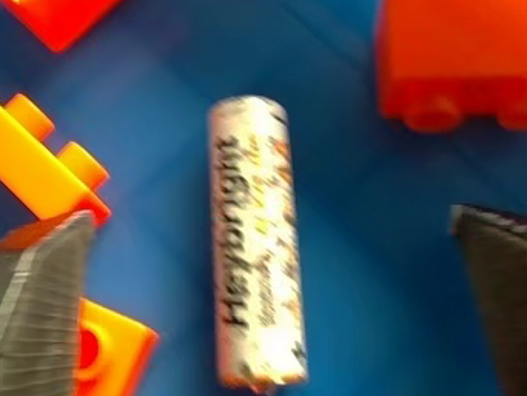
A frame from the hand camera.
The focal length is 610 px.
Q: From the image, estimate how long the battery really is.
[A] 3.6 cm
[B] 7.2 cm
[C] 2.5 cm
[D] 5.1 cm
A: [D]
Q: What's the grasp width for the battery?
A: 1.4 cm
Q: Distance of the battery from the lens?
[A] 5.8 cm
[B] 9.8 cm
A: [B]
